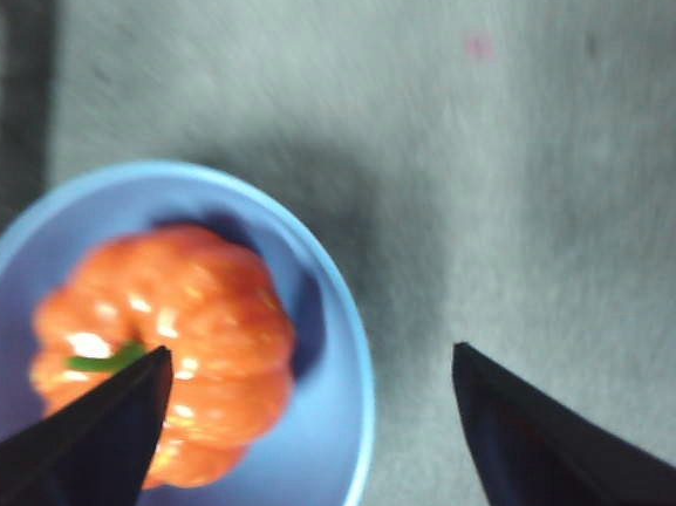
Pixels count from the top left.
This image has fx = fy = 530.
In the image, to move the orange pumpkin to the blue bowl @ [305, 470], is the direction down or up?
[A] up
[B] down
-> B
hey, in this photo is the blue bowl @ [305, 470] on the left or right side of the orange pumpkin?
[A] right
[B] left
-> A
